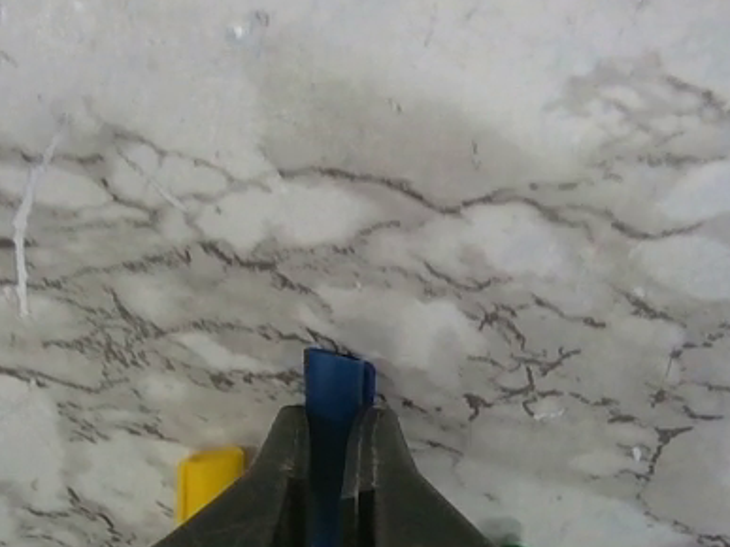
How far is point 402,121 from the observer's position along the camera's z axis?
150 mm

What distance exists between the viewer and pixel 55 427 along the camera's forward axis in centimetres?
16.1

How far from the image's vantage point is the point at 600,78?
0.147 meters

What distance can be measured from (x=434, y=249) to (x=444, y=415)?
0.116 ft

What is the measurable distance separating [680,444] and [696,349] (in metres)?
0.021

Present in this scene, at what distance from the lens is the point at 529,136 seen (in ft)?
0.489

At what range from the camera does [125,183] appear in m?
0.154

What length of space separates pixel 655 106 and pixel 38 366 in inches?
5.45

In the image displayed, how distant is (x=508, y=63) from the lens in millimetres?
148

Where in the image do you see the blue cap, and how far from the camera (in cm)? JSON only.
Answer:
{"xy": [336, 389], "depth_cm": 14.1}

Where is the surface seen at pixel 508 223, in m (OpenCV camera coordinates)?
(0.029, -0.010, 0.151)

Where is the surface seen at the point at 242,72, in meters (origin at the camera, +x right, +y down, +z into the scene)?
(-0.024, -0.039, 0.150)

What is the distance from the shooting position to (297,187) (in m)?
0.152

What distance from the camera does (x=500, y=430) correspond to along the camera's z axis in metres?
0.157

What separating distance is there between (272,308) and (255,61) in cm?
4.9
